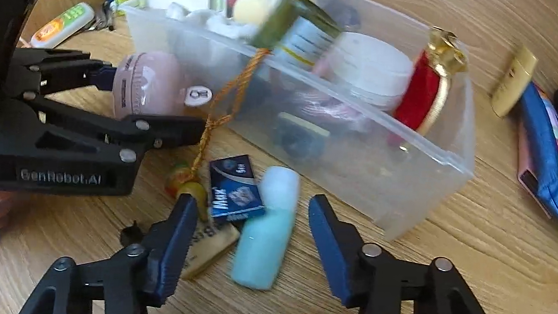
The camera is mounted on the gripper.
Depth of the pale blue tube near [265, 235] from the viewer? I'd estimate 12 cm.
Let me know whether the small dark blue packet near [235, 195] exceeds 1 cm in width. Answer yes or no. yes
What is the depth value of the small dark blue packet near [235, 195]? Somewhere near 13 cm.
